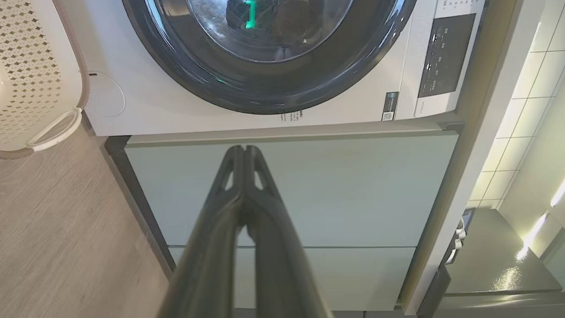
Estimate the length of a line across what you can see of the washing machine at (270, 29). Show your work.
True size ≈ 75.7 cm
Edges: (80, 29), (477, 29)
Size in pixels = 477 - 80 = 397 px
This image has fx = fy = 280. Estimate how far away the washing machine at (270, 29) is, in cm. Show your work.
Distance from the camera = focal length × true size / size in pixels = 280 × 75.7 / 397 = 53.4 cm
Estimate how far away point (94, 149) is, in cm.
73.3
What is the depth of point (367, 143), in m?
0.62
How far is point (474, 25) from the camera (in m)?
0.50
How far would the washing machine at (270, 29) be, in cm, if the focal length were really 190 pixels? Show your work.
Distance from the camera = focal length × true size / size in pixels = 190 × 75.7 / 397 = 36.2 cm
